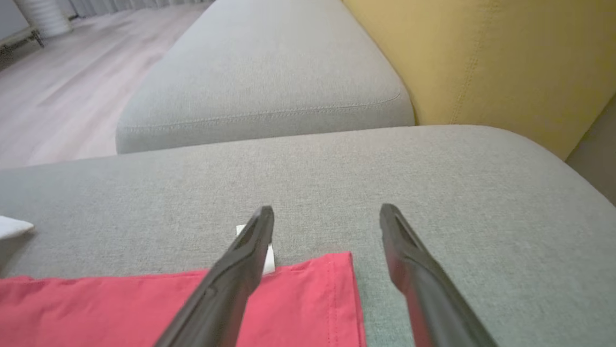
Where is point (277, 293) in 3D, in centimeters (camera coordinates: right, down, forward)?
(-2.0, 7.8, 16.7)

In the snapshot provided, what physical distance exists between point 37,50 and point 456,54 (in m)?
3.183

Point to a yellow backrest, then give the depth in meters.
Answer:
(488, 47), 0.354 meters

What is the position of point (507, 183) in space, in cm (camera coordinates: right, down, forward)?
(19.5, 1.0, 24.4)

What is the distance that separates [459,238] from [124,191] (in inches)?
12.10

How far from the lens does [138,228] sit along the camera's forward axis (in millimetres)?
221

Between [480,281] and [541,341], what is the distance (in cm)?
4.6

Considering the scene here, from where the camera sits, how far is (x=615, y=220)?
21.6 cm

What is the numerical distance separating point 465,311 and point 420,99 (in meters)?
0.495

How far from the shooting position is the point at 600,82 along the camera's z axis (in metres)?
0.372

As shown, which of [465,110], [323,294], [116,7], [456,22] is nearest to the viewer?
[323,294]

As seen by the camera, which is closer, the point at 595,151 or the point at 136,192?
the point at 136,192

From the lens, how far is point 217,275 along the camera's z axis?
7.3cm

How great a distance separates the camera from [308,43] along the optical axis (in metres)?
0.606

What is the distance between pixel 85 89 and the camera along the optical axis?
1486 millimetres

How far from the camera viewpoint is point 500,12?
1.068 feet

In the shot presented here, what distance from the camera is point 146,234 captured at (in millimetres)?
216

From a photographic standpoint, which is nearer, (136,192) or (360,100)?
(136,192)
